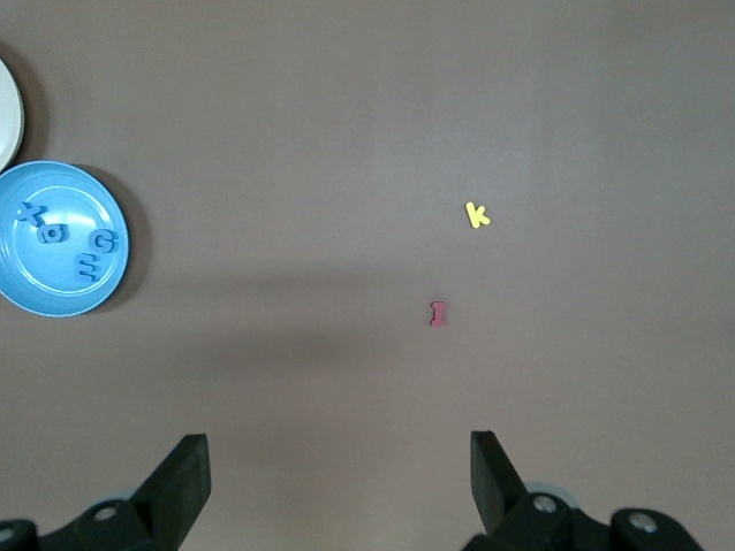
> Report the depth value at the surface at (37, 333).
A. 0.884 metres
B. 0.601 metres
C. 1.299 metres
B. 0.601 metres
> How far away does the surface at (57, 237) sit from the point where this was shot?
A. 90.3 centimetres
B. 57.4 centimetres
B. 57.4 centimetres
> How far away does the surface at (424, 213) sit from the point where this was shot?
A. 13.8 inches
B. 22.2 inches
B. 22.2 inches
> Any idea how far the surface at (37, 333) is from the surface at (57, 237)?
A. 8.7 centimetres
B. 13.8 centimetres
B. 13.8 centimetres
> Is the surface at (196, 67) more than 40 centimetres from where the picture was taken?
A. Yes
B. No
A. Yes
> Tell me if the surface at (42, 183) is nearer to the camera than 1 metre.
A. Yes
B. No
A. Yes
